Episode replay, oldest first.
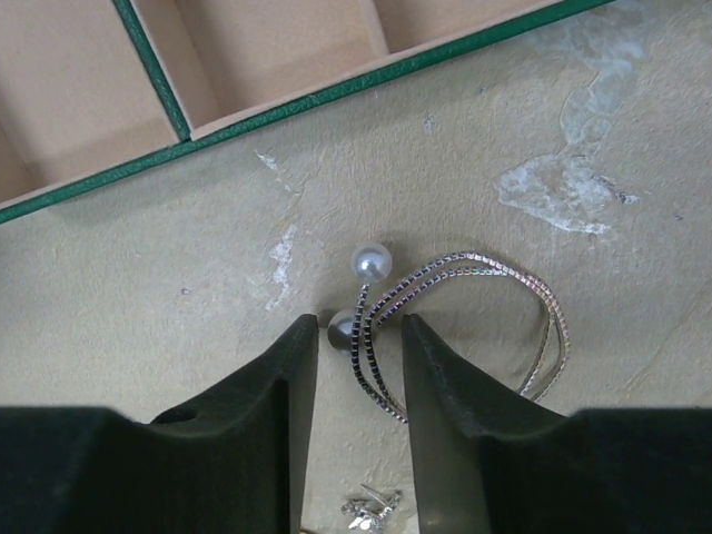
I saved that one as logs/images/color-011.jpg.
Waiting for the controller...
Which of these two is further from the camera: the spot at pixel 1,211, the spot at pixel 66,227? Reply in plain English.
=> The spot at pixel 66,227 is farther.
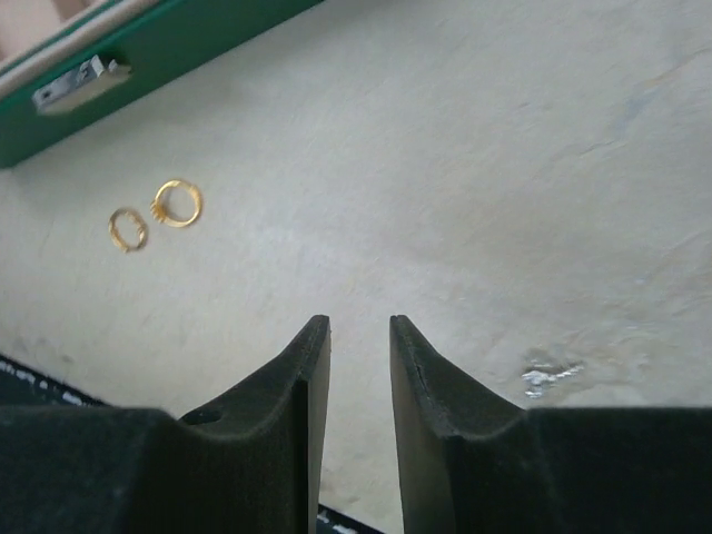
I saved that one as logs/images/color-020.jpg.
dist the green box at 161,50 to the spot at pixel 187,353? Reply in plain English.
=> The distance is about 15.2 centimeters.
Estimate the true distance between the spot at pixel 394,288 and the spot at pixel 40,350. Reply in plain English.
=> 22.9 centimeters or so.
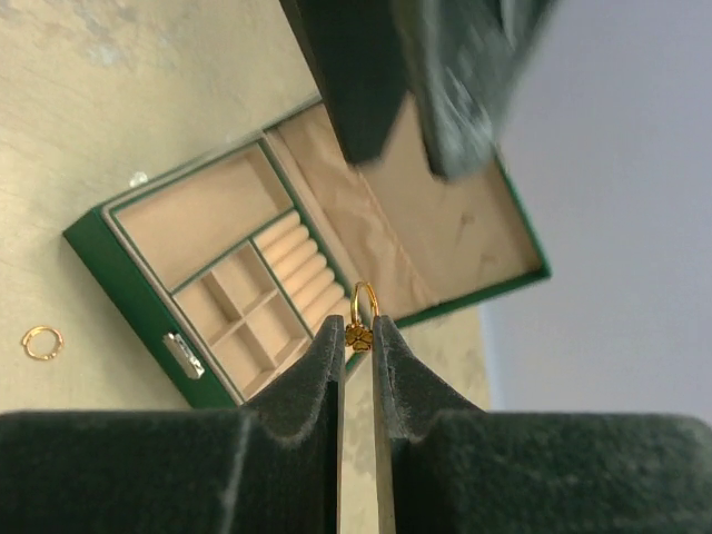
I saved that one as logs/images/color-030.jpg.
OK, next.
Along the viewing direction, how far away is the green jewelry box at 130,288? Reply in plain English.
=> Maybe 33.5 centimeters.
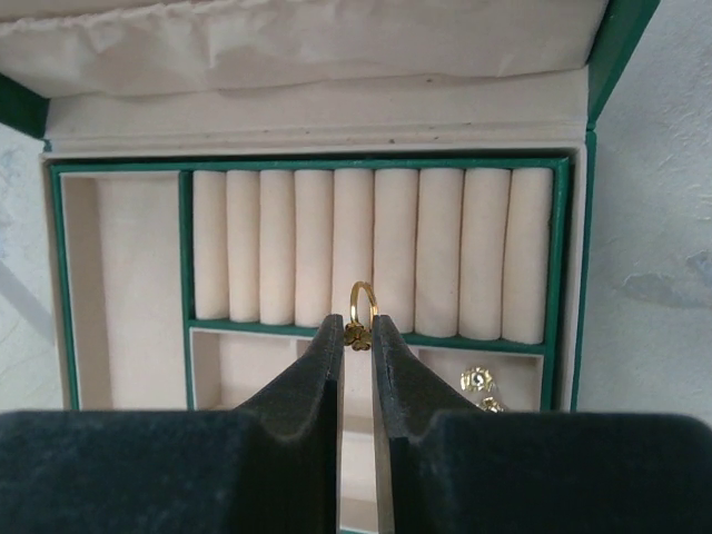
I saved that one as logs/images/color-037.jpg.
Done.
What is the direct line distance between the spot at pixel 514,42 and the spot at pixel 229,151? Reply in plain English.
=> Best guess: 10.8 centimeters.
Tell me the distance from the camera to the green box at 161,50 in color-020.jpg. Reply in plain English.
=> About 17.9 centimeters from the camera.
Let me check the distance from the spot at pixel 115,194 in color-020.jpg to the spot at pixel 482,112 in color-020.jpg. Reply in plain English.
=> Straight line: 18.1 centimeters.
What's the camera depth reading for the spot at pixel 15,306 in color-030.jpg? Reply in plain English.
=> I'd estimate 31.4 centimeters.
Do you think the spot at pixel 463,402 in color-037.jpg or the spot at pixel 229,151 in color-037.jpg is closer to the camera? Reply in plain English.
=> The spot at pixel 463,402 in color-037.jpg, it seems.
